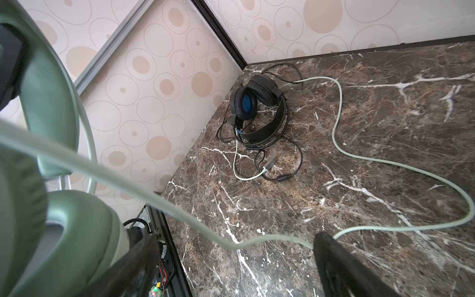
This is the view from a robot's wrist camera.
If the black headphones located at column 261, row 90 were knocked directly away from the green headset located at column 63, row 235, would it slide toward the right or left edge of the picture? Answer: right
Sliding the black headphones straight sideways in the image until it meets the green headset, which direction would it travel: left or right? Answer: left
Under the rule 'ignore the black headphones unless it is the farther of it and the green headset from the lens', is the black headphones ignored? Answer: no
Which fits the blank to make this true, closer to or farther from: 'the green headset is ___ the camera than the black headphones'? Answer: closer to
